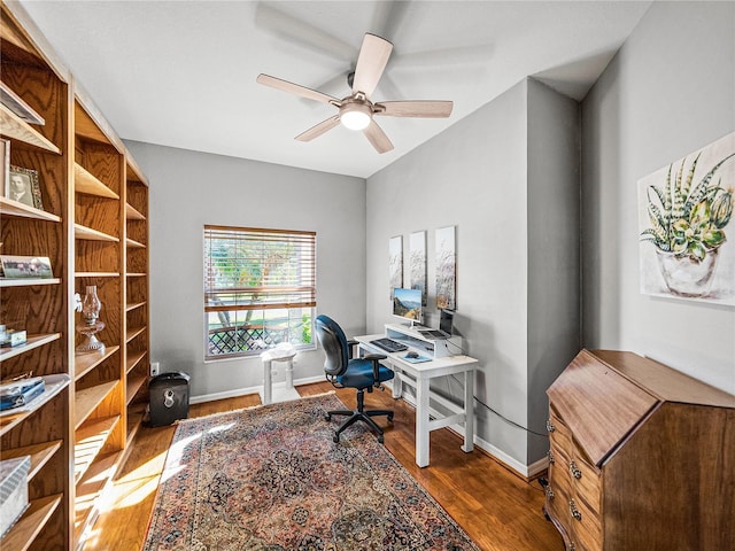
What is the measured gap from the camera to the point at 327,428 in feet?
8.94

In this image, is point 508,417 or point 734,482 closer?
point 734,482

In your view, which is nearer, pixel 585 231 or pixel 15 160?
pixel 15 160

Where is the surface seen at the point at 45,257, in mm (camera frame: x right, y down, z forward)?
(-1389, -77, 1332)

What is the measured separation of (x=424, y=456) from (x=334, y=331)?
1.12m

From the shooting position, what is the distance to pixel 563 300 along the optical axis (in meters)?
2.21

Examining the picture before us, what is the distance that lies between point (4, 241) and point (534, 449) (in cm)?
311

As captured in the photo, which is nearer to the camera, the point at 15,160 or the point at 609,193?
the point at 15,160

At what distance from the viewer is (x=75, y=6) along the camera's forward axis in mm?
1523

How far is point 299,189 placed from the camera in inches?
150

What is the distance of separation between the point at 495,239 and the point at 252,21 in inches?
80.0

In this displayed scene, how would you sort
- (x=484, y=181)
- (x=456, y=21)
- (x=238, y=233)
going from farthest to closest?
(x=238, y=233)
(x=484, y=181)
(x=456, y=21)

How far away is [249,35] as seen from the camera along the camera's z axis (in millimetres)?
1716

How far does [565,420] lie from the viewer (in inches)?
56.2

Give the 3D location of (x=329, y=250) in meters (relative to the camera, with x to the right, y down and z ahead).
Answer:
(-0.50, -0.32, 4.03)

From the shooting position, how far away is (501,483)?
2.05 m

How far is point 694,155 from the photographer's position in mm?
1318

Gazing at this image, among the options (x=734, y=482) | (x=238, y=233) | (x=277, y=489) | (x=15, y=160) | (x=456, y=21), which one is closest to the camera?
(x=734, y=482)

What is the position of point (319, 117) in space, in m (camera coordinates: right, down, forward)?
(-0.40, -1.33, 2.61)

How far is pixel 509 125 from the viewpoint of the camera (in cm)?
221

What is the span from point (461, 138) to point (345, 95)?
3.47ft

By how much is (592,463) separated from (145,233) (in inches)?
148

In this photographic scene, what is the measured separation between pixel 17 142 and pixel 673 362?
3.07 m
